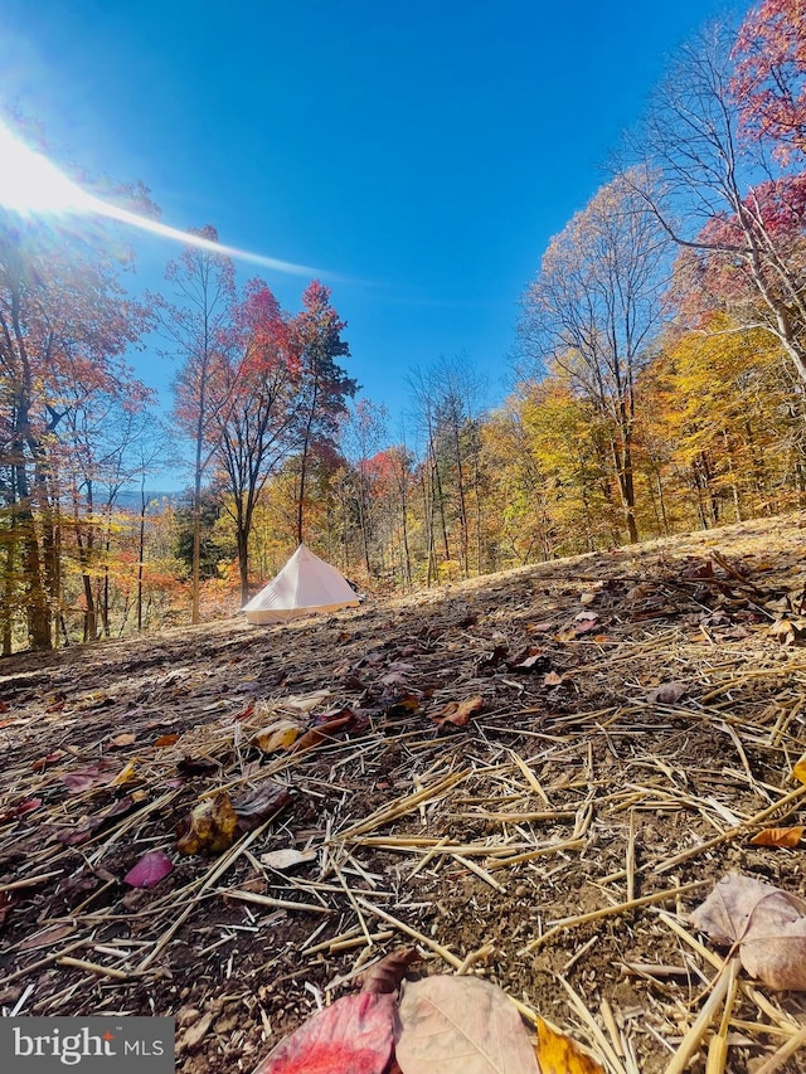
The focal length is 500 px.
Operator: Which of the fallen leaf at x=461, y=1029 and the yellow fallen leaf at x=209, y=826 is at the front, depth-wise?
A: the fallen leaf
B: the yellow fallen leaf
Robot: A
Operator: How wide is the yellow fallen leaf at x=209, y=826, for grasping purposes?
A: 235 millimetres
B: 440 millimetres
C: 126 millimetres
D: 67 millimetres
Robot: D
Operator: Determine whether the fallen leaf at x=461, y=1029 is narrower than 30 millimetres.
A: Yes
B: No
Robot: B
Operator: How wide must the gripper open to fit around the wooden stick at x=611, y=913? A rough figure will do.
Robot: 6 millimetres.
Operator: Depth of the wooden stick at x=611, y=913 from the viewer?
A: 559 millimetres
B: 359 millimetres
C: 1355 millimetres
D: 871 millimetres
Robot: B
